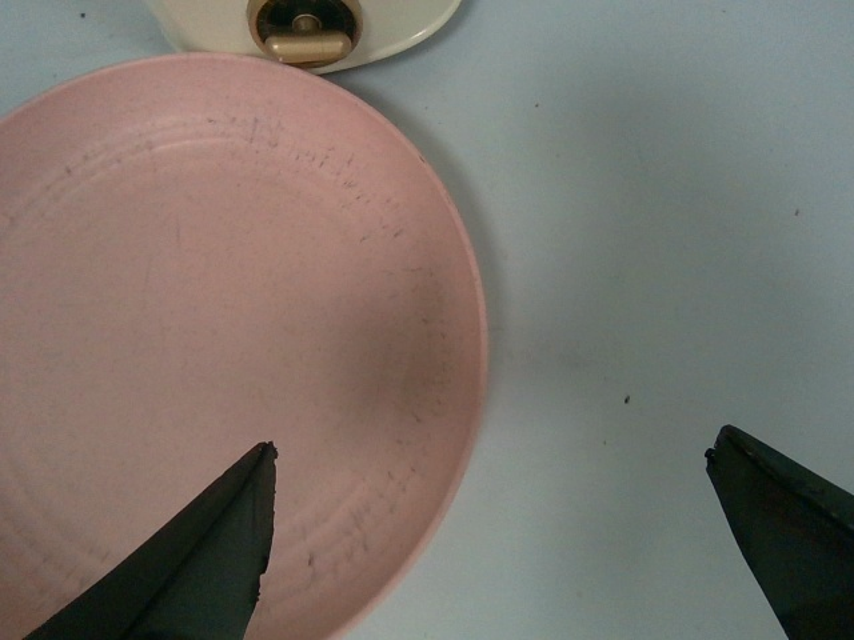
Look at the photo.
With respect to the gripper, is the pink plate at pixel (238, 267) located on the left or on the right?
Left, no doubt.
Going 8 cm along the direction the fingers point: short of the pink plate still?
Yes
